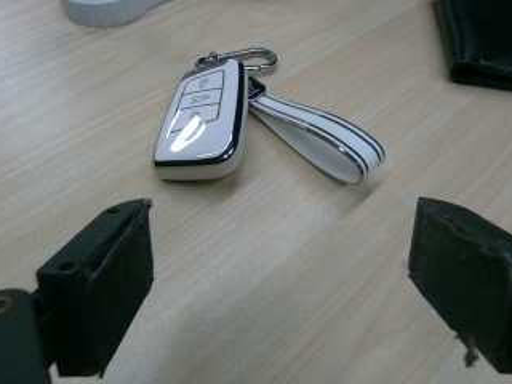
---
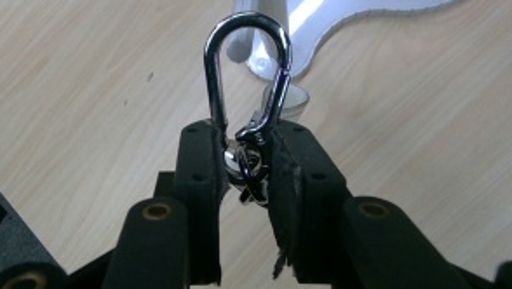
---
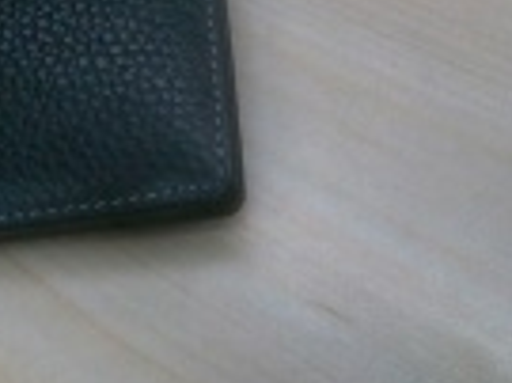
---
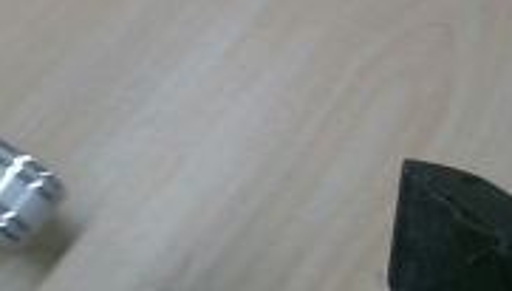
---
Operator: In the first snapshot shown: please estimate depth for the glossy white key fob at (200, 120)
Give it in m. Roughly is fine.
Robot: Around 0.15 m.
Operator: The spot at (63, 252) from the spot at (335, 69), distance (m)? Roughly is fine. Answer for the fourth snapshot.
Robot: Roughly 0.09 m in a straight line.
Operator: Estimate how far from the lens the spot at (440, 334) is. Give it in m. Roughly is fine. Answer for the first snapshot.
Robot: 0.13 m, roughly.
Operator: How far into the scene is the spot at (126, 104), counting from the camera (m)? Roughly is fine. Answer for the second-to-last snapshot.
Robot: Looks like 0.14 m.
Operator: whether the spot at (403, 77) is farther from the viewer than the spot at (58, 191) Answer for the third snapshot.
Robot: Yes
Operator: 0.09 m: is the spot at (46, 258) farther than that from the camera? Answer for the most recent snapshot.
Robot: Yes
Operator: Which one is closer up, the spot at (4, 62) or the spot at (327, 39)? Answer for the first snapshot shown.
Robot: The nearer one is the spot at (4, 62).
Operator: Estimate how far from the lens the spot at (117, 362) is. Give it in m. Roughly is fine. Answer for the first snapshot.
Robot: Approximately 0.12 m.
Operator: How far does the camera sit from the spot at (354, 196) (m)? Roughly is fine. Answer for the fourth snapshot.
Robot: Roughly 0.16 m.
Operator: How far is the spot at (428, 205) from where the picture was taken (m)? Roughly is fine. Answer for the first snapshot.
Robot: 0.09 m from the camera.
